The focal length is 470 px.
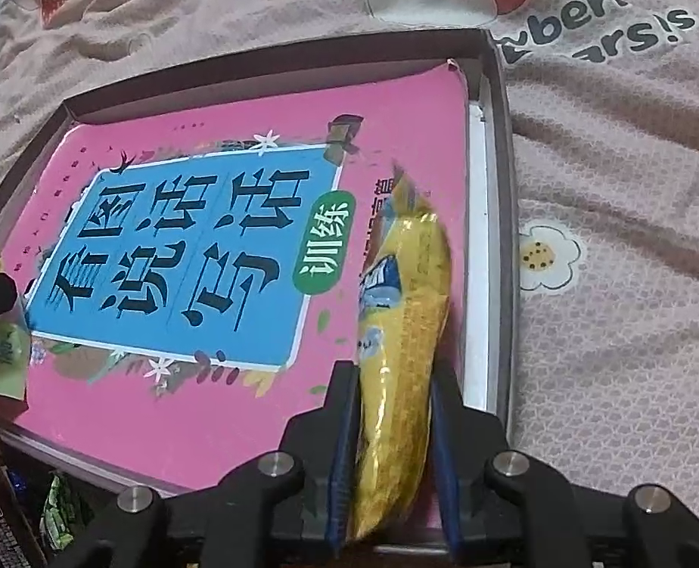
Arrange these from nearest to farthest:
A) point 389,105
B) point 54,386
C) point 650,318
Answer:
point 650,318 → point 54,386 → point 389,105

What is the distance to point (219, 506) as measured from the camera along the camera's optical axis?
0.07 m

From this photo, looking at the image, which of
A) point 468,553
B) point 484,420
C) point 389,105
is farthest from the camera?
point 389,105

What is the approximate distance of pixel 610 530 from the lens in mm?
61

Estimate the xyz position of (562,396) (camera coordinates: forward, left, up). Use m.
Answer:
(0.128, -0.064, -0.035)

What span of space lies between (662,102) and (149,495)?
0.23 meters

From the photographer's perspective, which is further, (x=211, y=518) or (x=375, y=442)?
(x=375, y=442)

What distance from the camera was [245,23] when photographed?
1.053ft

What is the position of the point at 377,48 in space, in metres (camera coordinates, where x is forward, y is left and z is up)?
(0.226, -0.013, 0.126)

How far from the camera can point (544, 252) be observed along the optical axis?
160 millimetres

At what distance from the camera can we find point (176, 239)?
0.21 metres

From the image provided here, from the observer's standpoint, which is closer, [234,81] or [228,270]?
[228,270]

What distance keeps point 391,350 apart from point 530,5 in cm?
23.5

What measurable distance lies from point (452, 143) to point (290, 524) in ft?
0.56

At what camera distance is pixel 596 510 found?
66 millimetres

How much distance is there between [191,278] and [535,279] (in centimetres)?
13.9

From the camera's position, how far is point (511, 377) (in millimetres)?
111

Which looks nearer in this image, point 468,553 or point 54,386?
point 468,553

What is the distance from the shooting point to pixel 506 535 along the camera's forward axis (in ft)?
0.21

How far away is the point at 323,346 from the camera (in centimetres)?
16.0

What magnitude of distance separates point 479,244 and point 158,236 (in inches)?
5.84

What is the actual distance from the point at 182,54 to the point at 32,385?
26.9 cm

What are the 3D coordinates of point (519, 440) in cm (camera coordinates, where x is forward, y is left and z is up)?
(12.6, -4.9, -4.7)
